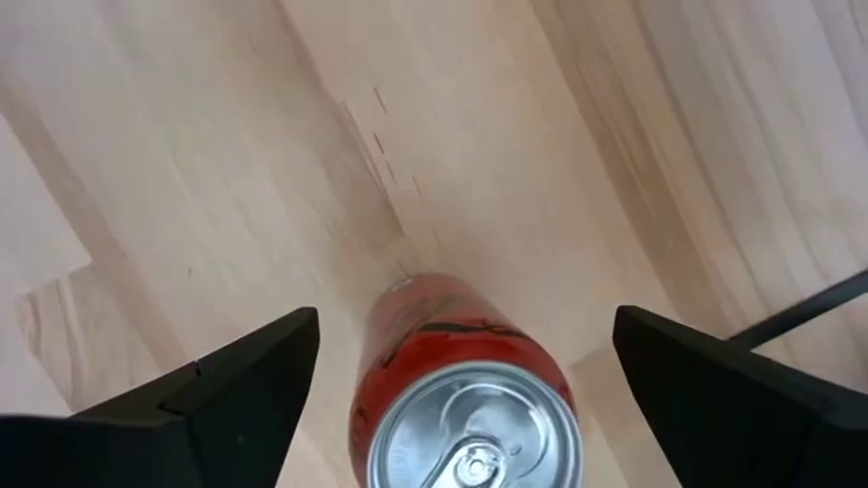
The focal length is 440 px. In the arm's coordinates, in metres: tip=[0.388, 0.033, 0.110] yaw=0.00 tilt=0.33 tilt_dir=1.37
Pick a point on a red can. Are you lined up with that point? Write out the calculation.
Red can: pixel (455, 405)
Spot straight below the gripper: (465, 310)
Offset right in the image ≈ -0.005 m
Offset up in the image ≈ -0.020 m
Image right, in the arm's axes = (cos(yaw), sin(yaw)) = (cos(0.00), sin(0.00)) = (1.000, 0.000)
Image up, in the arm's axes = (-sin(yaw), cos(yaw)) = (0.000, 1.000)
Move = offset right · image right + offset up · image up = -0.005 · (1.000, 0.000) + (-0.020) · (0.000, 1.000) = (-0.005, -0.020) m
Goal = tip + move = (0.388, 0.033) + (-0.005, -0.020) = (0.383, 0.013) m
Distance to move = √((-0.005)² + (-0.020)²) = 0.021 m
Lined up (within 0.02 m)? 0.021 ≥ 0.02, so no
